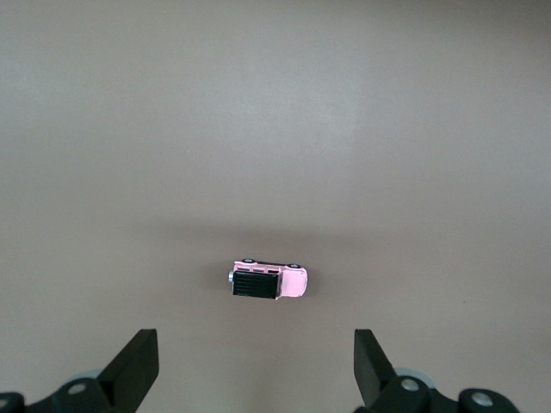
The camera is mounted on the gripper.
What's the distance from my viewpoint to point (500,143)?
554 millimetres
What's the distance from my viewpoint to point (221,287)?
597 millimetres
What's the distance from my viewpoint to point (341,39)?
532 millimetres
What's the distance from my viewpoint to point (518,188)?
564 millimetres
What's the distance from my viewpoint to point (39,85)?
549 millimetres
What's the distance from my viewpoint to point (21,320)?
610 millimetres
